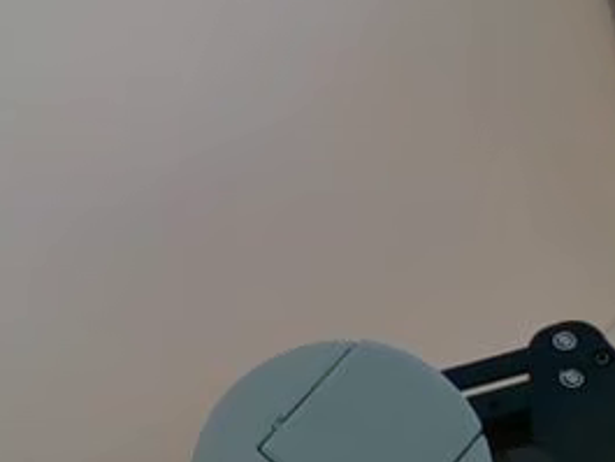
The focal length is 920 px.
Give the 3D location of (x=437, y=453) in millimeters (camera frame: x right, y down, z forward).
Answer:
(22, 38, 160)

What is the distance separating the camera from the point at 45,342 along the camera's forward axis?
0.460 meters

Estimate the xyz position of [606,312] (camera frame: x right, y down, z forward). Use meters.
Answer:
(0.265, 0.071, 0.811)

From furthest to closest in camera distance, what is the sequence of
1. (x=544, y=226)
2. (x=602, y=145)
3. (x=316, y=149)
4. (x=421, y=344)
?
(x=602, y=145)
(x=544, y=226)
(x=421, y=344)
(x=316, y=149)

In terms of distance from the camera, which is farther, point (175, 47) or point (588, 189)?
point (588, 189)

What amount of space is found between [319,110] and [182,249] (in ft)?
0.459

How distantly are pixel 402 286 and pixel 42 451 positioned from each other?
0.914 feet

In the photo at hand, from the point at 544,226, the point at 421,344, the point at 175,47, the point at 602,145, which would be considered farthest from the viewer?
the point at 602,145

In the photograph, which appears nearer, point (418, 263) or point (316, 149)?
point (316, 149)

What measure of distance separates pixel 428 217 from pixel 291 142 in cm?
13.7

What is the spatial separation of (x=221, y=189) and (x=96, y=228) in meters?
0.086

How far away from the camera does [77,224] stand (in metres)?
0.477

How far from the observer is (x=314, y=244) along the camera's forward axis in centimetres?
58.6

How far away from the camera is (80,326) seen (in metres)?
0.474

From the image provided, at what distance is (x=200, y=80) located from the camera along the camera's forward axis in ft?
1.744

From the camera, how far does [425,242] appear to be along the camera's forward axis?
0.658 metres

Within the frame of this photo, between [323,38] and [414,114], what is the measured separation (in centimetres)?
9.6

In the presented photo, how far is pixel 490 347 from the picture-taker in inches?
27.64

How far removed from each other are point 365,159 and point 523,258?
190mm

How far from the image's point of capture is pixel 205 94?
534 mm

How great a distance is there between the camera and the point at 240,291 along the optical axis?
0.545m

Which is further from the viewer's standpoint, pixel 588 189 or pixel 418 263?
pixel 588 189

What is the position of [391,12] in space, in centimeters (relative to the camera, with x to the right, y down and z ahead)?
(5.9, -15.5, 64.2)
